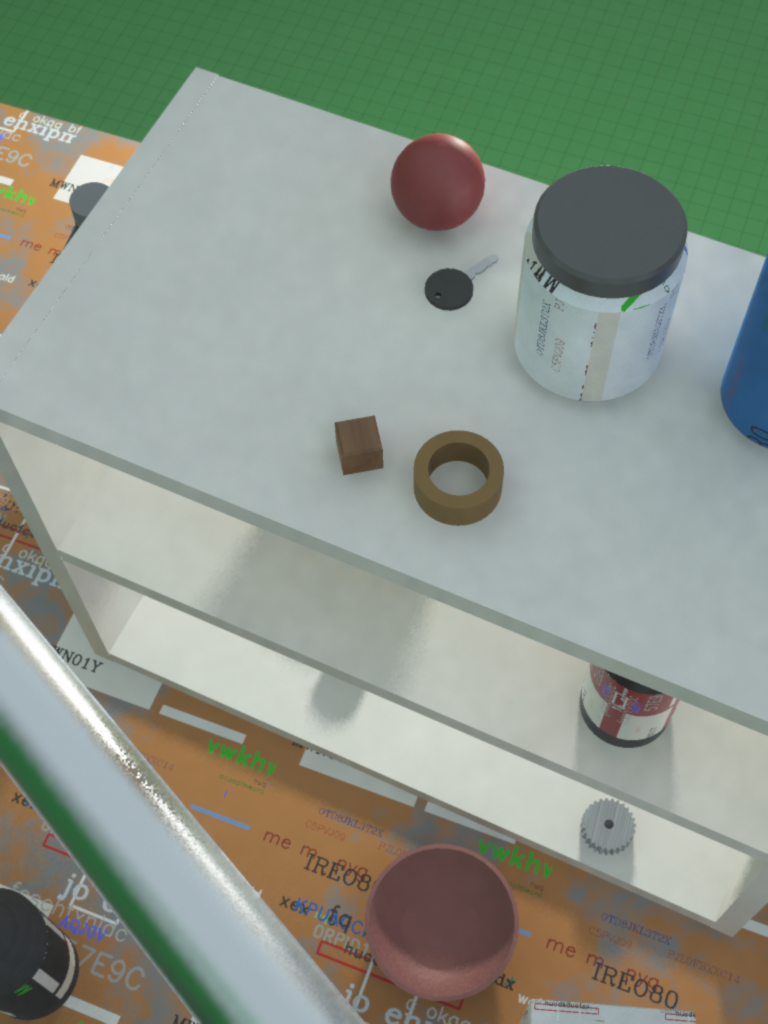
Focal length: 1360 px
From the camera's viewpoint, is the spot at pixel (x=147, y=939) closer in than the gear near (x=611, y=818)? Yes
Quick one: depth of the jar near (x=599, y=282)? ~25.9 inches
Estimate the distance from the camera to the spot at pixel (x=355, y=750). ~40.3 inches
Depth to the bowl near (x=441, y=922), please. ~38.4 inches
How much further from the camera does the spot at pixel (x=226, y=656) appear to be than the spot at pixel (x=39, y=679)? ~17.1 inches
